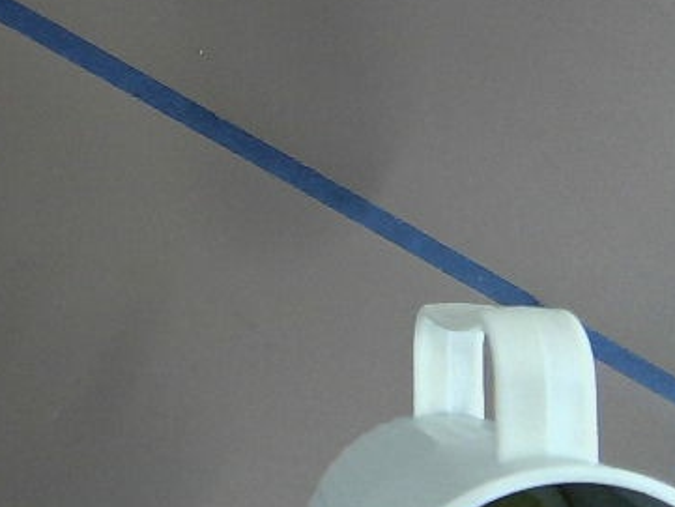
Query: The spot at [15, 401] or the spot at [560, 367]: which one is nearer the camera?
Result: spot at [560, 367]
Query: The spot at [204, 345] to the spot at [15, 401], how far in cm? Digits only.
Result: 8.1
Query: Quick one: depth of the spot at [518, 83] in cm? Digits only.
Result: 35.4
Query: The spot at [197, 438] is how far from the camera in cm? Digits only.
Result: 36.4
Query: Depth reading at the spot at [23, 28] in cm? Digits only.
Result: 32.2
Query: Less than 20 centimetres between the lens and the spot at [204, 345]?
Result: No.
